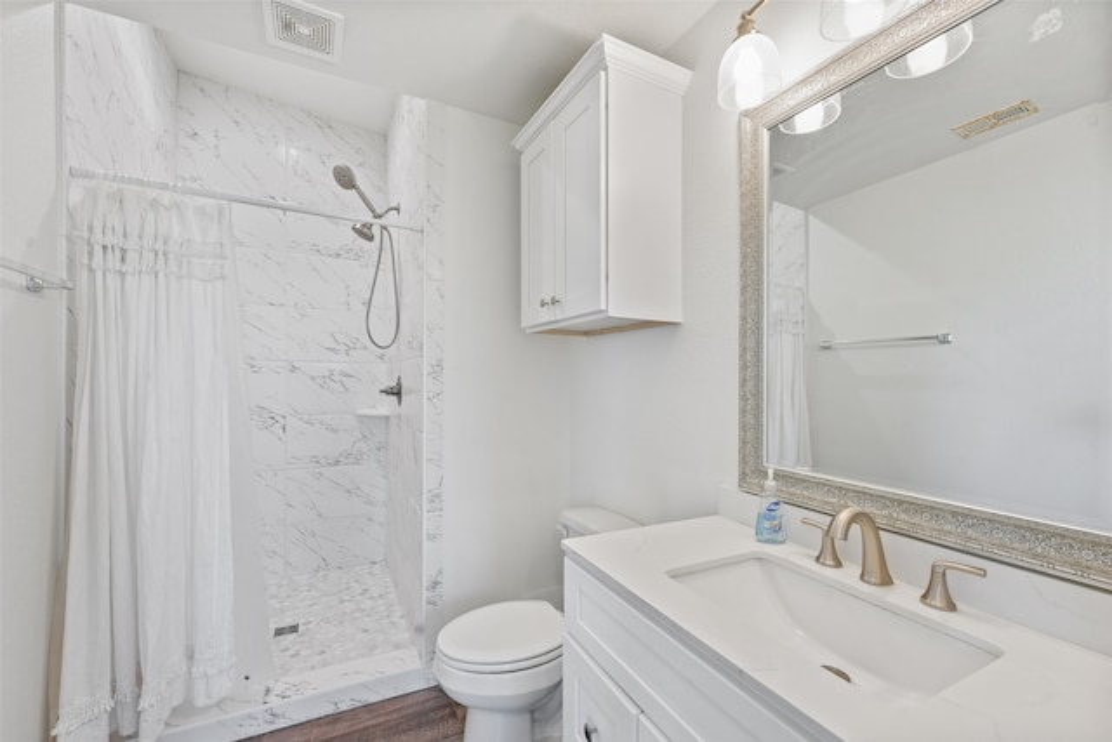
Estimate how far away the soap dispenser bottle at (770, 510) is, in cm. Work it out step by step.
Opposite edges: (770, 467), (770, 544)
True size ≈ 18.8 cm
Size in pixels = 544 − 467 = 77 px
Focal length ≈ 460 px
Distance = focal length × true size ÷ size in pixels = 460 × 18.8 ÷ 77 = 112.3 cm
